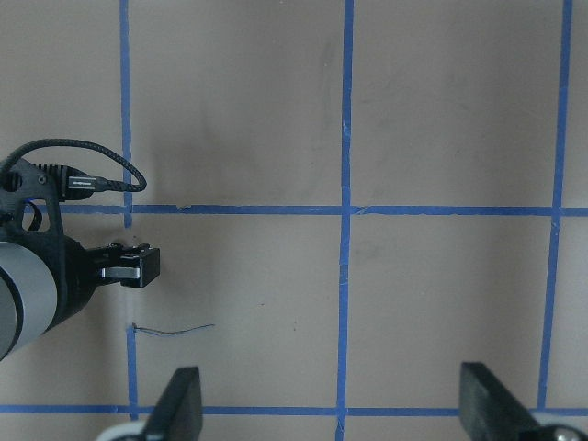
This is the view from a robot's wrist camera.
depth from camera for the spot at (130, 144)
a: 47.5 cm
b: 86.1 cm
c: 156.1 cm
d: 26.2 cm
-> a
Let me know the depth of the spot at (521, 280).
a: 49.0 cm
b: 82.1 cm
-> a
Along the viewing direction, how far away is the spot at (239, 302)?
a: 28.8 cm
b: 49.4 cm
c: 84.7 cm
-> b
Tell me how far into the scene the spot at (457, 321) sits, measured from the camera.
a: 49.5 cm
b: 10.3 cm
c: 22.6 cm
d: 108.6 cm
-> a
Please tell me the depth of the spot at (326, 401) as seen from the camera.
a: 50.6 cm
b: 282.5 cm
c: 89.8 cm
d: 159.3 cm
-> a
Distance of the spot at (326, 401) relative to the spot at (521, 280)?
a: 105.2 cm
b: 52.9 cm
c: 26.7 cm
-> c
